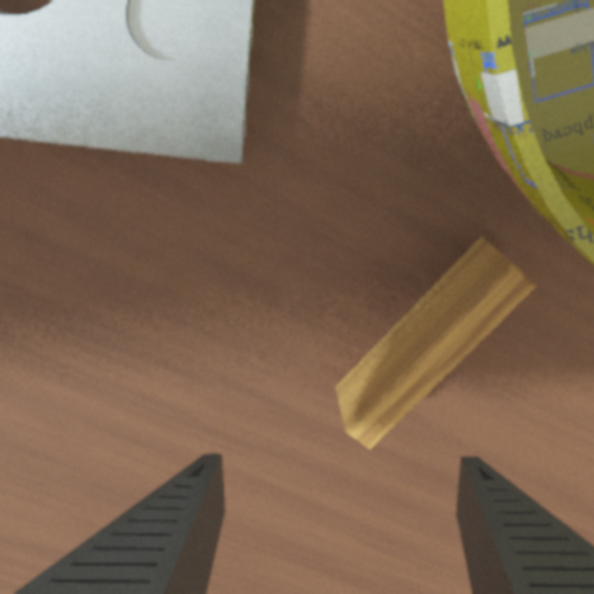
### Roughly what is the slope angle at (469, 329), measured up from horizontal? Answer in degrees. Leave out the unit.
0

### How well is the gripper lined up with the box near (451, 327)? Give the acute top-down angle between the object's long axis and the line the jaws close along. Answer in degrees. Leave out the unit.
48

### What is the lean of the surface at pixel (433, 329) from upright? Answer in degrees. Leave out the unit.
0

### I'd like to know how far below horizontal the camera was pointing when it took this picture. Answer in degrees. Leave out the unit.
68

